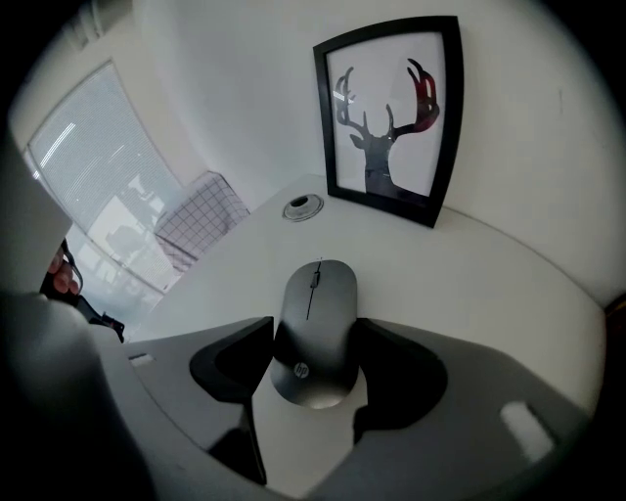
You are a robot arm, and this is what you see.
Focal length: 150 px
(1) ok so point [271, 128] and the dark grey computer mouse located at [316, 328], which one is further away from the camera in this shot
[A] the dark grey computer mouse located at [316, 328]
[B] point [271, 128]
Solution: [B]
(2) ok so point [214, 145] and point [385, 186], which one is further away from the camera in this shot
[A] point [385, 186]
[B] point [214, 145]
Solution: [B]
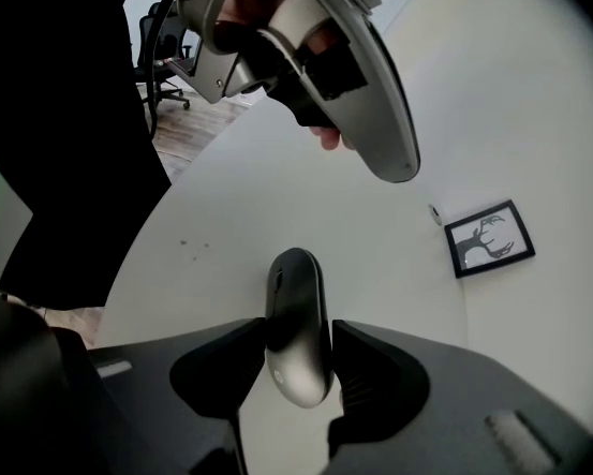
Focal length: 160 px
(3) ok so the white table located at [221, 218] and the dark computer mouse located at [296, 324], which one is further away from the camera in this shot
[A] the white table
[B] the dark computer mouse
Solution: [A]
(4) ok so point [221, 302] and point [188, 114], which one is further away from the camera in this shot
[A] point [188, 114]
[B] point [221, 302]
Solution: [A]
